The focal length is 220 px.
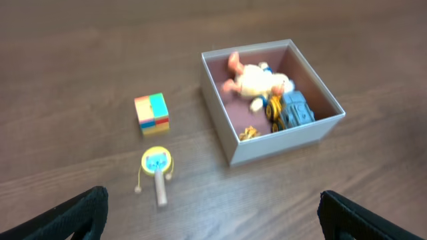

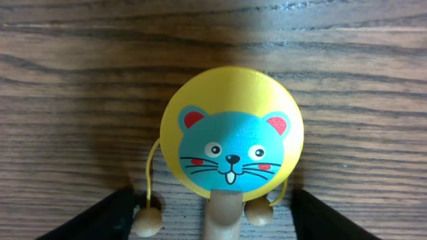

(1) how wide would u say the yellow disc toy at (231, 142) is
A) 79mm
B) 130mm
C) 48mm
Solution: C
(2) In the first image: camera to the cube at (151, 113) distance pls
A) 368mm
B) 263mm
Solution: A
